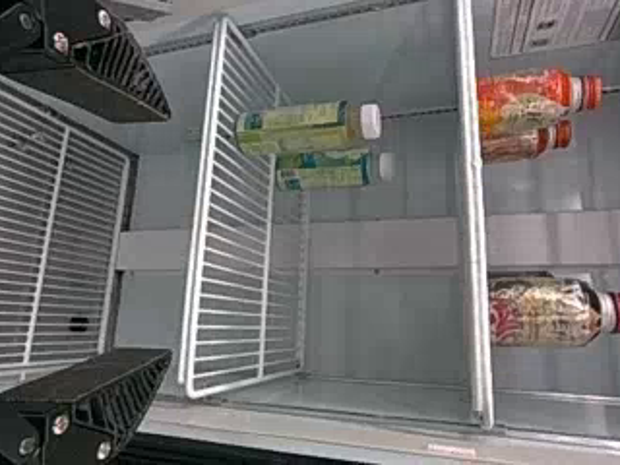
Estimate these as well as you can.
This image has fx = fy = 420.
Estimate depth: pixel (429, 196).
Answer:
0.738 m
Estimate depth: pixel (545, 196).
Answer:
0.682 m
Estimate depth: pixel (533, 45).
Answer:
0.557 m
Estimate depth: pixel (411, 285).
Answer:
0.715 m
Estimate depth: pixel (570, 206).
Answer:
0.667 m
Estimate depth: pixel (380, 186).
Answer:
0.771 m
How far off is pixel (533, 45) from pixel (380, 186)?
Answer:
0.323 m
